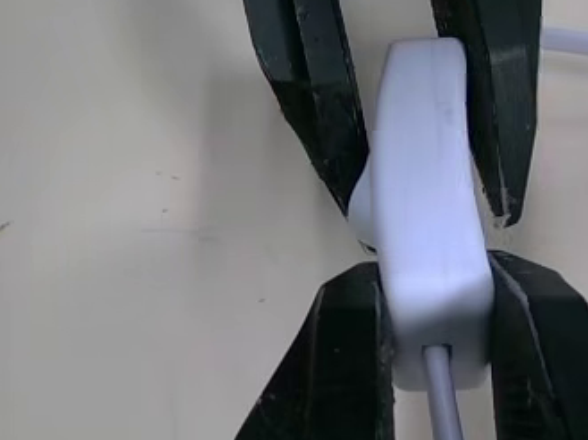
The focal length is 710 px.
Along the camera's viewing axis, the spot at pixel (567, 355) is 0.069 m out.
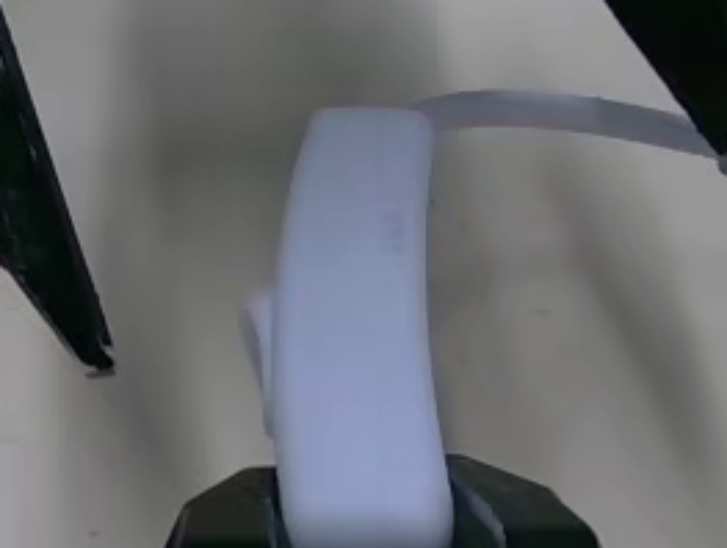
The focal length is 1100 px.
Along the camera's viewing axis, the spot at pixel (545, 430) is 0.177 m out.
